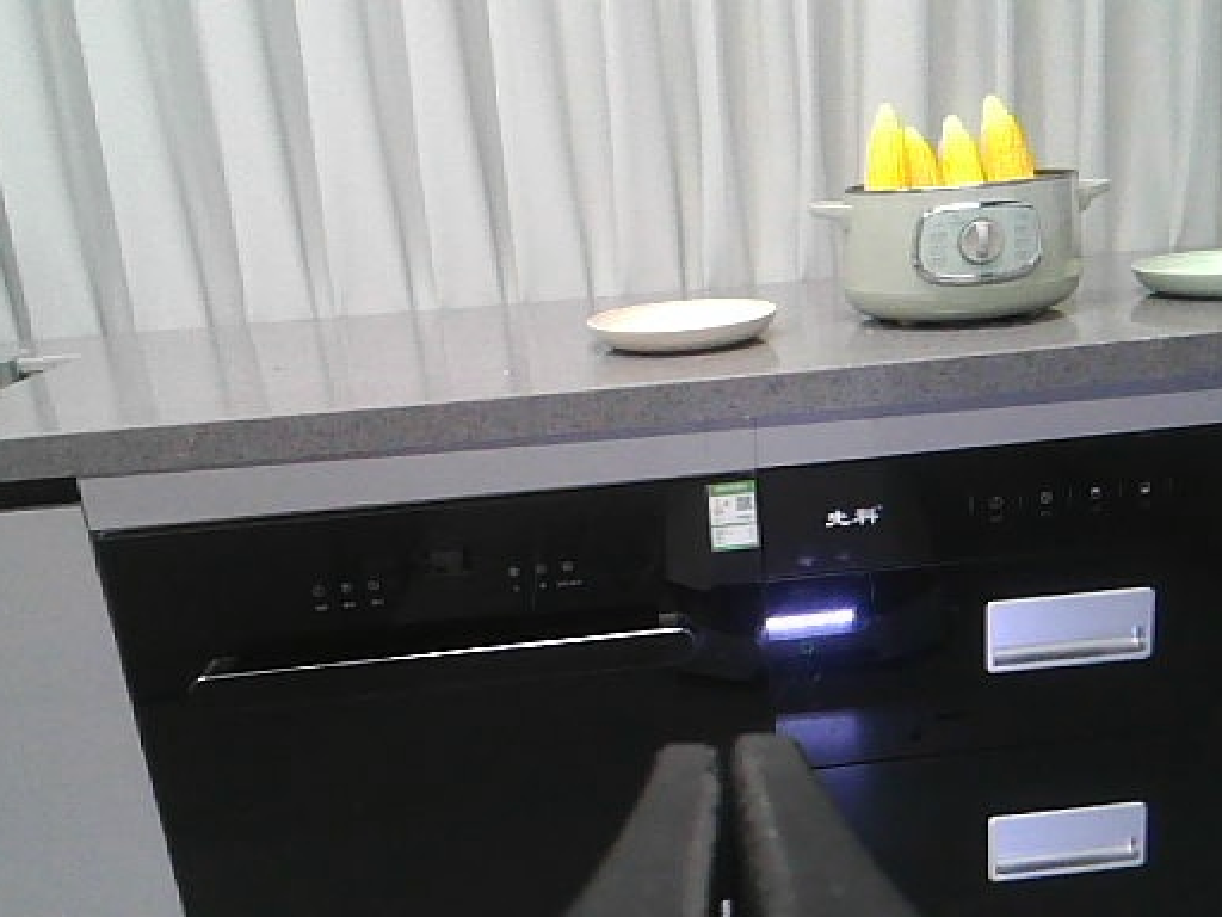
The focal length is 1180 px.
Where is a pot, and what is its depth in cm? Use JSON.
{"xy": [979, 249], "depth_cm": 110.0}
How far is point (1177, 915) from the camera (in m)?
1.257
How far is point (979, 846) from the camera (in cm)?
121.0
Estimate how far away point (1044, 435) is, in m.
1.072
